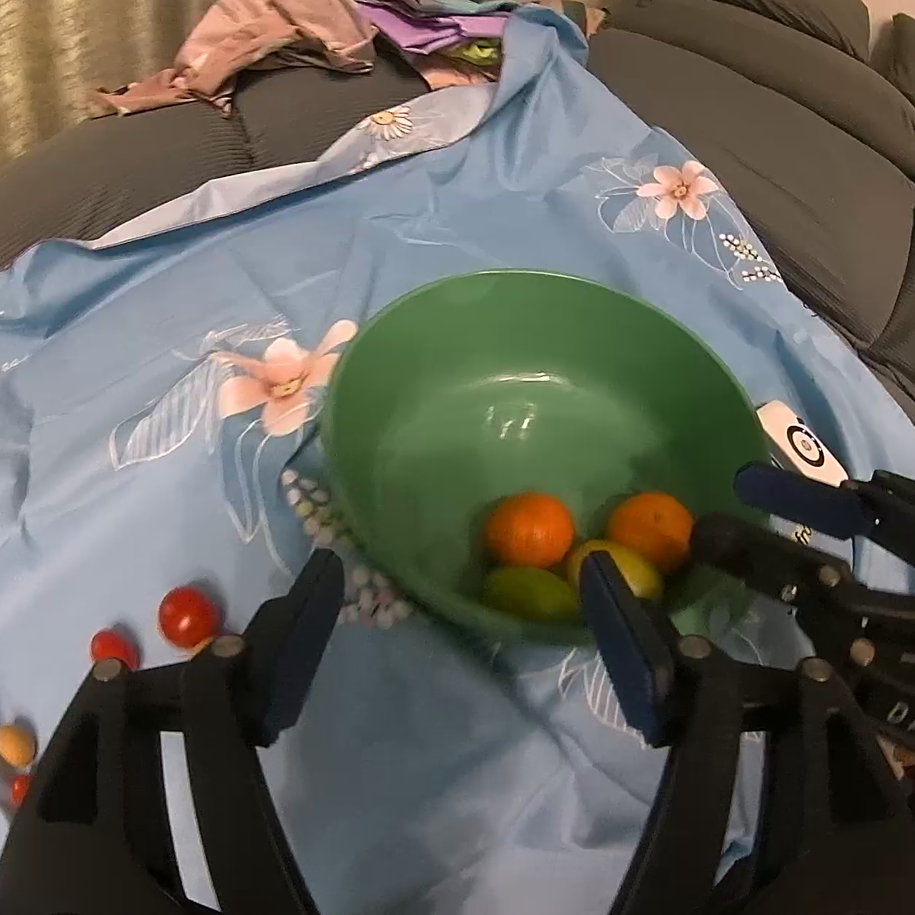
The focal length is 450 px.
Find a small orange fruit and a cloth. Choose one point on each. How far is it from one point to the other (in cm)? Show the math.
Small orange fruit: pixel (528, 528), depth ≈ 19.4 cm
Cloth: pixel (448, 771), depth ≈ 13.8 cm
Difference across the image ≈ 9.5 cm
Depth difference = 19.4 - 13.8 = 5.6 cm
Straight-line distance = √(difference across the image² + depth difference²) = √(9.5² + 5.6²) = 11.0 cm
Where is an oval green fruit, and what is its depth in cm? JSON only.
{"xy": [536, 594], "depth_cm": 16.8}
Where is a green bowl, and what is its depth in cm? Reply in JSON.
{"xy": [484, 387], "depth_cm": 27.6}
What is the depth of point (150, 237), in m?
0.357
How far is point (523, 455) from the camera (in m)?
0.259
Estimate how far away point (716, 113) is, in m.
0.480
